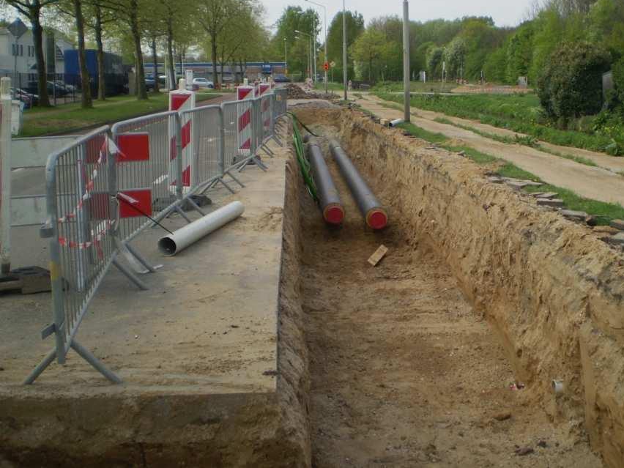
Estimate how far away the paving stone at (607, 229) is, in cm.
719.1
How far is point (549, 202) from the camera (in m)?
8.695
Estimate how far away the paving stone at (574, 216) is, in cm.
784.4
